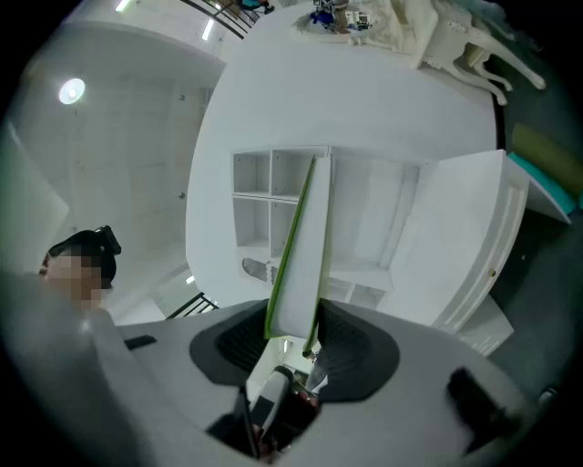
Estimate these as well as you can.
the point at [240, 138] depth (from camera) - 101 cm
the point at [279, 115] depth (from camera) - 82 cm
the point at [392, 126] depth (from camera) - 59 cm
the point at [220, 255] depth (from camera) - 163 cm
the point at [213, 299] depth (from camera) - 227 cm
